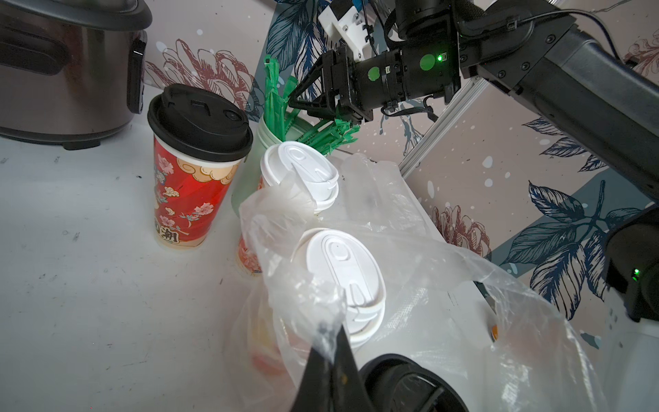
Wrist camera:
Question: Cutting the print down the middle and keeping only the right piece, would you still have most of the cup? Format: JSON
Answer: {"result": "no"}

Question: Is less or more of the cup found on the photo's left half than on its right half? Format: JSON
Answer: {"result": "more"}

